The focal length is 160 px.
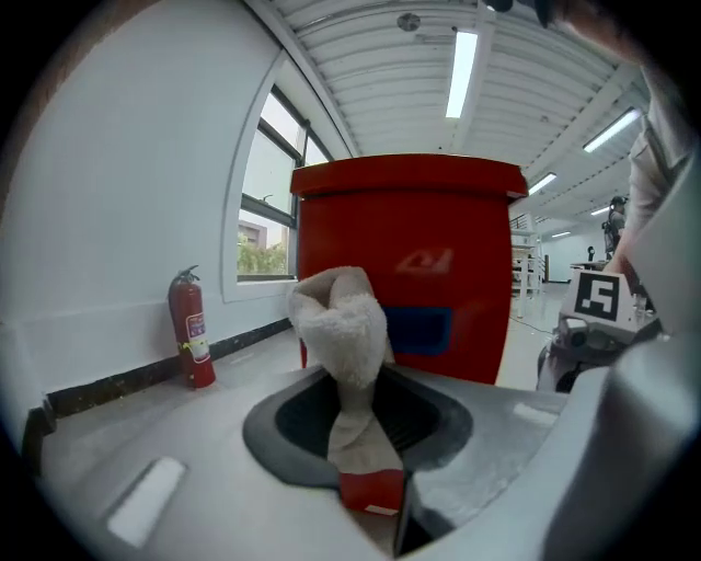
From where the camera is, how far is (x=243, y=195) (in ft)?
3.641

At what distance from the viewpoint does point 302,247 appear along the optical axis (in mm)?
145

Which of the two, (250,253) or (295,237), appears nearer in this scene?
(250,253)

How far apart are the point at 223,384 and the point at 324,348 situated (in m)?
0.791

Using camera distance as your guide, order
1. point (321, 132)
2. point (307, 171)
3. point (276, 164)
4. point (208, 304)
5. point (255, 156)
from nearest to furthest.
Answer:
point (307, 171)
point (208, 304)
point (255, 156)
point (276, 164)
point (321, 132)

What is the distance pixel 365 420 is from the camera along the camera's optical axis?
0.289 ft

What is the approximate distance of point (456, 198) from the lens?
4.04 inches

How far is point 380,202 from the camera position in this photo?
12.0cm

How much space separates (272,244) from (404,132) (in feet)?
9.259

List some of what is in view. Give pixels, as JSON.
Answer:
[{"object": "window", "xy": [269, 218]}]

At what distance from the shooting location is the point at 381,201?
0.391 ft

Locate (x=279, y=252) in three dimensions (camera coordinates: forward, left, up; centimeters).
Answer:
(166.1, 76.7, 31.9)

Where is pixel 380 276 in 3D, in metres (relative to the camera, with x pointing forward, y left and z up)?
(0.125, -0.022, 0.004)

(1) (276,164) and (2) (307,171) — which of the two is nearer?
(2) (307,171)

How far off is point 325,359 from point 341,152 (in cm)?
334.9

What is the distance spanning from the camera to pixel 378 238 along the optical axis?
12.3cm

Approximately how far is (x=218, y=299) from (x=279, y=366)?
0.477 m

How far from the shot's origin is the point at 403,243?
0.118 metres
